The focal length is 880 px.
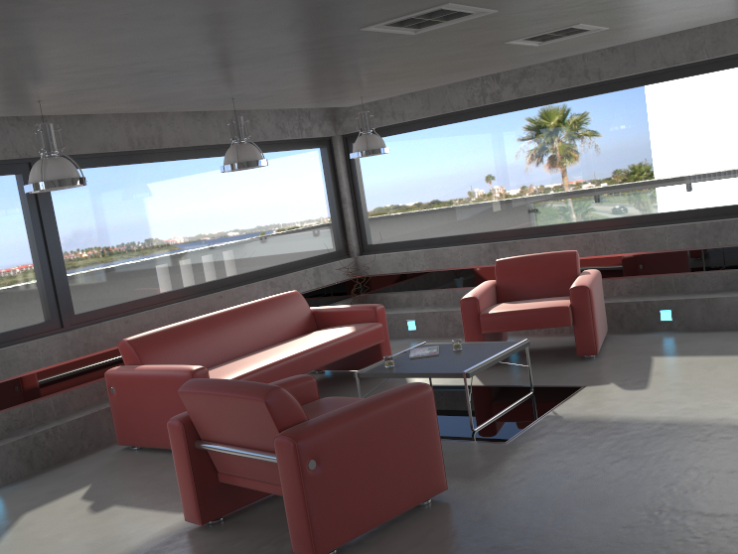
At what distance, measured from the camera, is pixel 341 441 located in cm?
436

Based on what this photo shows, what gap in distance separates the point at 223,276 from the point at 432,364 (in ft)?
11.3

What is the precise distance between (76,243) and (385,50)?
3543 millimetres

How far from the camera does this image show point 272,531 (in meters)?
4.80

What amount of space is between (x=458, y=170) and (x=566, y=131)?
134 centimetres

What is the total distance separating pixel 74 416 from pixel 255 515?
108 inches

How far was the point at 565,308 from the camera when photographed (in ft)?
25.2

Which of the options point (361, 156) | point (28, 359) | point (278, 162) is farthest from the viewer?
point (278, 162)

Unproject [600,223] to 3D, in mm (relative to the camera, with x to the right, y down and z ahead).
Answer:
(2395, -547, 9217)

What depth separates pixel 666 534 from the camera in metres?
4.06

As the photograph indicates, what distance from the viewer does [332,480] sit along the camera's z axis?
4311mm

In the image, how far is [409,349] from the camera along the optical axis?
721 centimetres

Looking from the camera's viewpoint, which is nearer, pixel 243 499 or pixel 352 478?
pixel 352 478

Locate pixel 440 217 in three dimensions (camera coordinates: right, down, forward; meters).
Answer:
(0.83, -0.69, 10.34)

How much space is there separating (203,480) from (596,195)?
578 centimetres

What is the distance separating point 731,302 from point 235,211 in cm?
500

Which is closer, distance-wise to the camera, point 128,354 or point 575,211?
point 128,354

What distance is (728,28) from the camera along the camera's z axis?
812cm

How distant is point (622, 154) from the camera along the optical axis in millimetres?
9032

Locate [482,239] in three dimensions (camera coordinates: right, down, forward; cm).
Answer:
(128, -42, 1002)

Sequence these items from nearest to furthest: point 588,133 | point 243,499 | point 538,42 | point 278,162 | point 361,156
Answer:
point 243,499 → point 538,42 → point 361,156 → point 588,133 → point 278,162

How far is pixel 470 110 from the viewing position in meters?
9.82

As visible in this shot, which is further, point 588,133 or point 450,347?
point 588,133
